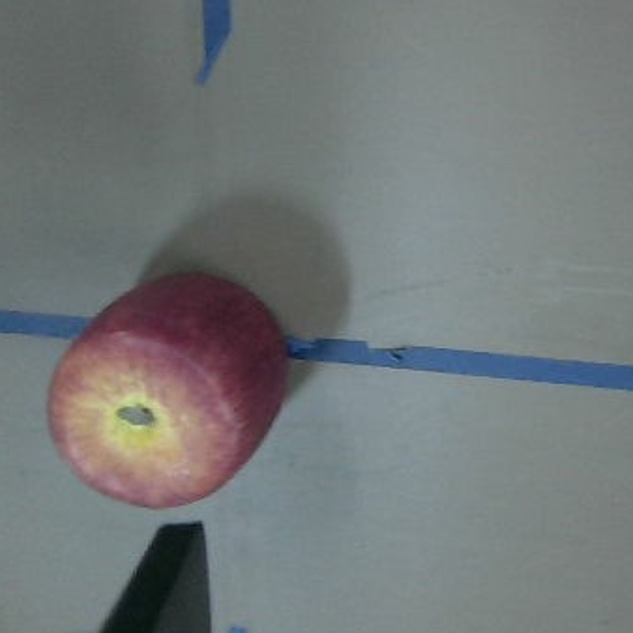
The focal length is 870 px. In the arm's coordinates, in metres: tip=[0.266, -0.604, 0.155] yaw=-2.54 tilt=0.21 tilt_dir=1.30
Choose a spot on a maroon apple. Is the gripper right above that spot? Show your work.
Maroon apple: at (167, 390)
Where the gripper would land: (508, 288)
Offset right in the image ≈ -0.104 m
Offset up in the image ≈ -0.019 m
Image right, in the arm's axes = (cos(yaw), sin(yaw)) = (cos(-2.54), sin(-2.54)) = (-0.824, -0.566)
Image up, in the arm's axes = (-sin(yaw), cos(yaw)) = (0.566, -0.824)
Move = offset right × image right + offset up × image up = -0.104 × (-0.824, -0.566) + (-0.019) × (0.566, -0.824) = (0.075, 0.075) m
Goal = tip + move = (0.266, -0.604) + (0.075, 0.075) = (0.341, -0.529) m
Distance to move = √(0.075² + 0.075²) = 0.106 m
Lined up (within 0.02 m)? 0.106 ≥ 0.02, so no
